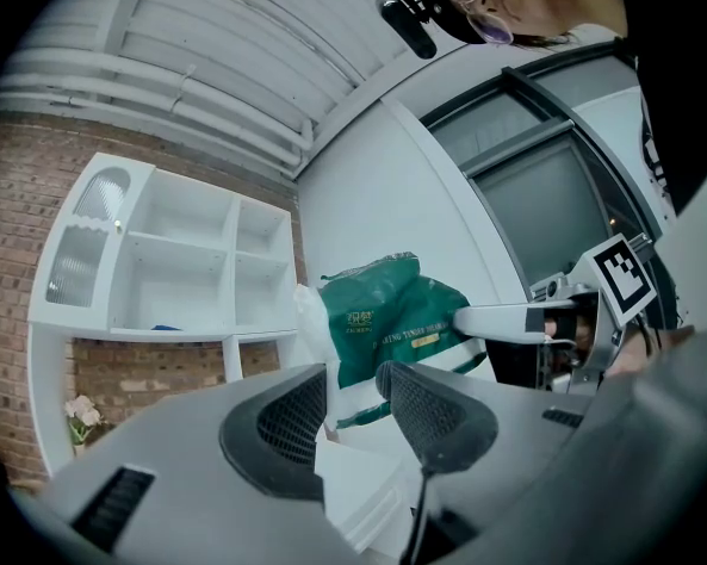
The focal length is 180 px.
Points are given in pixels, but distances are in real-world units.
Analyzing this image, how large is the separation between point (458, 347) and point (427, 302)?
53mm

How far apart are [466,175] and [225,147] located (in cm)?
155.5

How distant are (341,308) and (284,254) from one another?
33.34 inches

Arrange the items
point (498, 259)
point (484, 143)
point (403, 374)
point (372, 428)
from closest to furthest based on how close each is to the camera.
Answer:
point (403, 374), point (498, 259), point (372, 428), point (484, 143)

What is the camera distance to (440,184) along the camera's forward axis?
0.711 m

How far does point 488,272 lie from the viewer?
0.574 meters

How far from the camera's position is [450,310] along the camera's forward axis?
0.498 ft

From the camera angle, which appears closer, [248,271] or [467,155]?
[248,271]

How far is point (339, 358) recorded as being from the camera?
11.7 centimetres

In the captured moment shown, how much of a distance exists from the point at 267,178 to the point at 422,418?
1.701 m

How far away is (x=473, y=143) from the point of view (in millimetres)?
947

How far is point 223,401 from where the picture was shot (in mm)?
58

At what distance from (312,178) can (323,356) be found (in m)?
1.612

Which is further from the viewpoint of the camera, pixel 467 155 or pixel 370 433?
pixel 467 155

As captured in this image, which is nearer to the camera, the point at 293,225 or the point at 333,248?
the point at 333,248

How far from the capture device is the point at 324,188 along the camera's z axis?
126.0 cm

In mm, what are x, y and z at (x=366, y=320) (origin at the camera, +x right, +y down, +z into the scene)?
(9, 26, 121)

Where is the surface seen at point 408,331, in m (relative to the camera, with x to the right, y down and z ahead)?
(0.043, 0.039, 0.135)

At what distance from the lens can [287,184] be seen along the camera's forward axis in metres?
1.451

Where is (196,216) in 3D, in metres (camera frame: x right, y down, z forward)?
(-0.792, -0.327, 0.710)

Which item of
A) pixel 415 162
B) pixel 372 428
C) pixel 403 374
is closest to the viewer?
pixel 403 374

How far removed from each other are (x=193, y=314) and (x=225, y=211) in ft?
1.661

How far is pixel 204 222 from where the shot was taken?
0.752 meters
